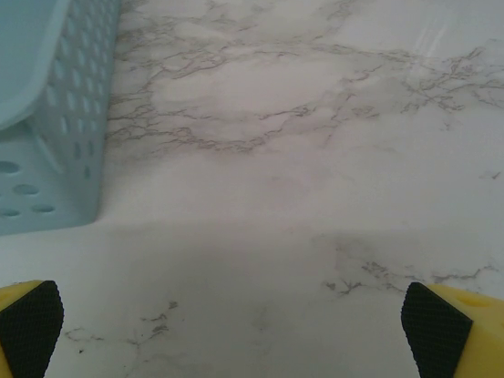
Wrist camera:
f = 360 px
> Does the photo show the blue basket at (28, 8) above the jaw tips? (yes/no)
Yes.
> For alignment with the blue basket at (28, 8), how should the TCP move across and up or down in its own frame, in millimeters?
The gripper should go 162 mm to the left and 59 mm up.
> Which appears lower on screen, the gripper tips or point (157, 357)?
Point (157, 357) is lower in the picture.
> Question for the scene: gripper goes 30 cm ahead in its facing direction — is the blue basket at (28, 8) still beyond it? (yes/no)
No.
